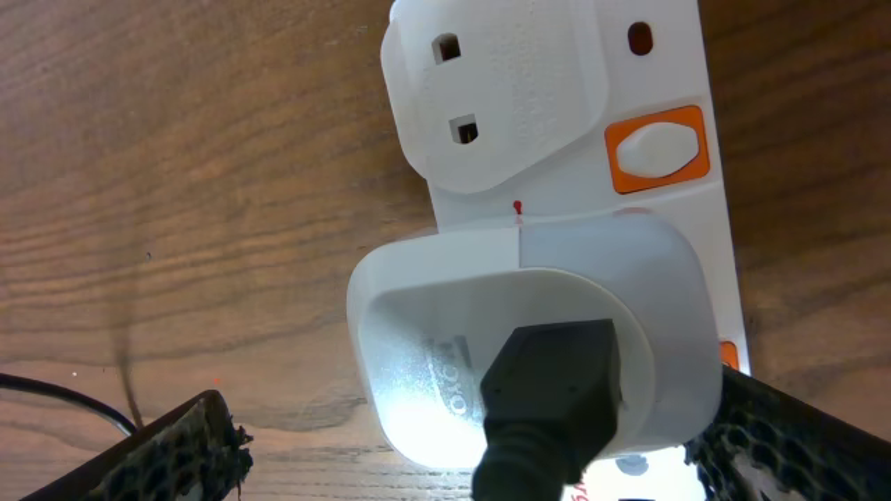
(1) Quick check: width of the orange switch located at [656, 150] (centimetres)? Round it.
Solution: I'd put it at 2 centimetres.
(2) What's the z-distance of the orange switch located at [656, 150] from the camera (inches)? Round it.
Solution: The camera is 4 inches from the orange switch located at [656, 150].
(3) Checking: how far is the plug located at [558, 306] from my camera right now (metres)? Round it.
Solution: It's roughly 0.07 metres from the lens.
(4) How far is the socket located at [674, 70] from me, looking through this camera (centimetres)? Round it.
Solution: Approximately 9 centimetres.
